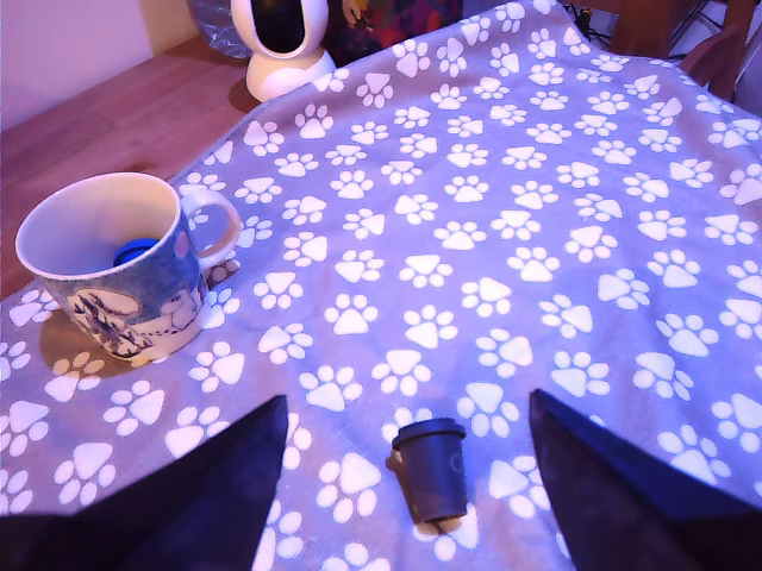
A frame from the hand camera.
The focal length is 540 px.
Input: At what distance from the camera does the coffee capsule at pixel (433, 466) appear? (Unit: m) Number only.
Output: 0.243
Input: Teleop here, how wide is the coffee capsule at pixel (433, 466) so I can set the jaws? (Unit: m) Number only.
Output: 0.027
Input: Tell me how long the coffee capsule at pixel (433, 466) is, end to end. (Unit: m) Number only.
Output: 0.042
